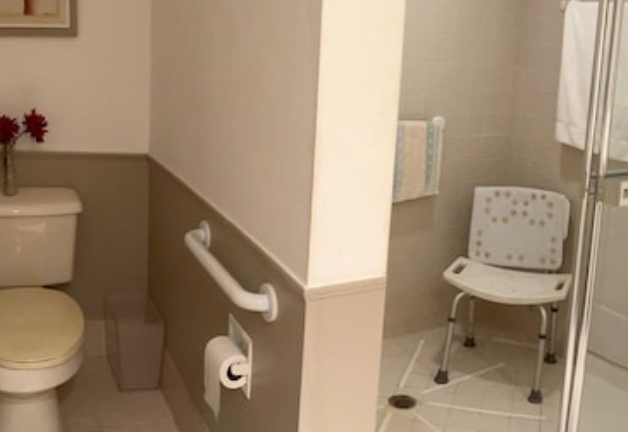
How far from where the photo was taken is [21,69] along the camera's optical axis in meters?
2.65

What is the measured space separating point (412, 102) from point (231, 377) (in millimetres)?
1543

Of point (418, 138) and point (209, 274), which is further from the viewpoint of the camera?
point (418, 138)

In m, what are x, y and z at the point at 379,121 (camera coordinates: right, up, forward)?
(0.13, 0.19, 1.49)

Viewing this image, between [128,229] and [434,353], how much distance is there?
53.1 inches

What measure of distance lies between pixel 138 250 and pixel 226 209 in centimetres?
109

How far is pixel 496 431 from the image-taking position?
2568 millimetres

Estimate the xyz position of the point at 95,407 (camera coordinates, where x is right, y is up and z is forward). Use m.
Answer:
(-0.75, -0.65, 2.59)

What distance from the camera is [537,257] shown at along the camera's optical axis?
307 centimetres

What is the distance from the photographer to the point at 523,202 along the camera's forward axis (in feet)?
10.1

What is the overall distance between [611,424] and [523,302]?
52cm

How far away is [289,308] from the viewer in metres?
1.56

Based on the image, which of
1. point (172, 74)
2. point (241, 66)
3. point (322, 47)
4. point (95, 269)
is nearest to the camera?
point (322, 47)

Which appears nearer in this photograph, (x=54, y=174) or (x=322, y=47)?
(x=322, y=47)

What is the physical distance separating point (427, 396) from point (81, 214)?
1.47 metres

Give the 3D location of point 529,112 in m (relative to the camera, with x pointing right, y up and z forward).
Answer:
(0.93, 0.44, 3.17)

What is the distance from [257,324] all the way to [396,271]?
1.41m

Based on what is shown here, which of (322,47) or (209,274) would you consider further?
(209,274)

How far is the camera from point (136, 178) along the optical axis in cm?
287

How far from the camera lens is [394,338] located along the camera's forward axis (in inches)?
125

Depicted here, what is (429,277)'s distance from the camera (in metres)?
3.20

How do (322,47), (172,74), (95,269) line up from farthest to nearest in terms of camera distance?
(95,269) > (172,74) > (322,47)

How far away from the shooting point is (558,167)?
10.1ft
